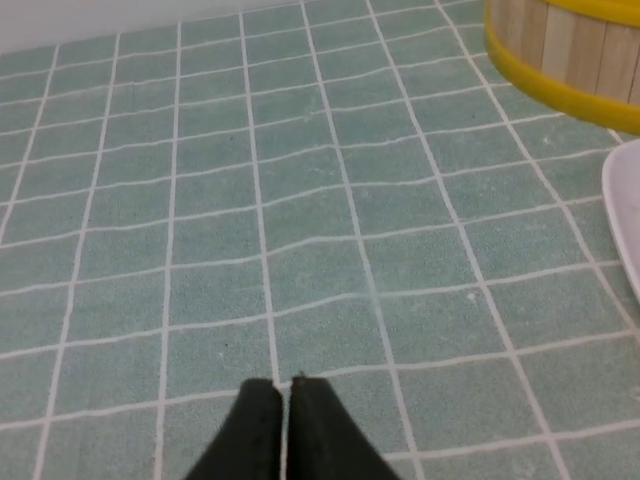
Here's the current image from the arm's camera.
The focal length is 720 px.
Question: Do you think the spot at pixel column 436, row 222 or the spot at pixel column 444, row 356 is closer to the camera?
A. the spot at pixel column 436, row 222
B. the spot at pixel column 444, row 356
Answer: B

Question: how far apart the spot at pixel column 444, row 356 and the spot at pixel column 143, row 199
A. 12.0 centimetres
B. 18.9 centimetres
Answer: B

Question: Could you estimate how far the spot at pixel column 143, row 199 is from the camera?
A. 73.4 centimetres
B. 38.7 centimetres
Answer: B

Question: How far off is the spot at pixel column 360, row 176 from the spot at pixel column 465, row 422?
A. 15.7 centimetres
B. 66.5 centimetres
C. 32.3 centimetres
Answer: A

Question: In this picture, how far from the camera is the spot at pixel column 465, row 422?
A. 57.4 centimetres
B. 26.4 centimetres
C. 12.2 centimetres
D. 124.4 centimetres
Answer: B

